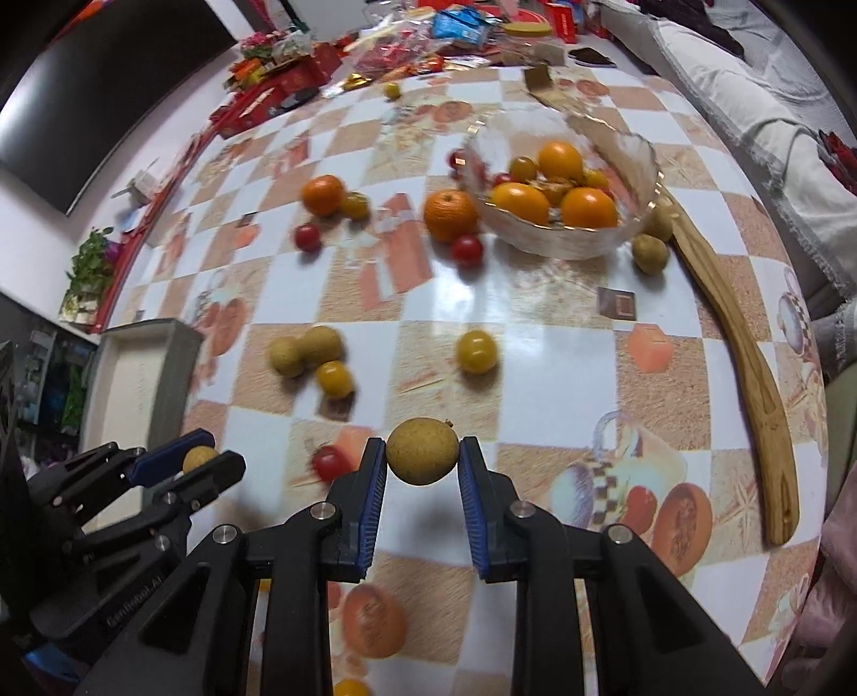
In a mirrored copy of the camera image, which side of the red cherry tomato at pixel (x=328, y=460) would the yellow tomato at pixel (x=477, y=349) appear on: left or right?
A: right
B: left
B: left

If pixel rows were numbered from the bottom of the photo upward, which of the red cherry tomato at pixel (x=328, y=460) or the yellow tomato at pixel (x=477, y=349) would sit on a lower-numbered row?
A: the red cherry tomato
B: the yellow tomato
A: the red cherry tomato

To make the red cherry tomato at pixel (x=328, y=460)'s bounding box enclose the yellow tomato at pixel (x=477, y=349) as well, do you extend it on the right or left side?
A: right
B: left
A: right

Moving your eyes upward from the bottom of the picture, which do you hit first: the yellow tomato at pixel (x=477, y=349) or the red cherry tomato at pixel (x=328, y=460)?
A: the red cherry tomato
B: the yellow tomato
A: the red cherry tomato

